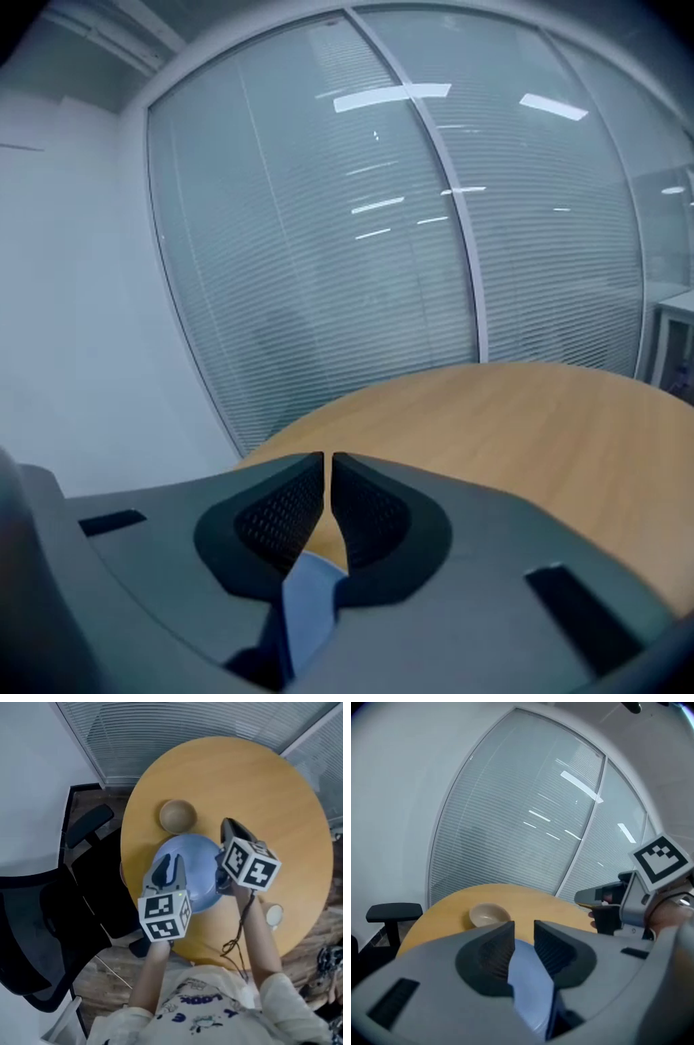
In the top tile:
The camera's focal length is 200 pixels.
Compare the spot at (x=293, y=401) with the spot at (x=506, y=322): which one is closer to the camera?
The spot at (x=506, y=322)
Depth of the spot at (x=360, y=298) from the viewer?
0.598 m
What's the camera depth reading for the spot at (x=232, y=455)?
0.793 m
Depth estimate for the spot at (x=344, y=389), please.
0.689 m
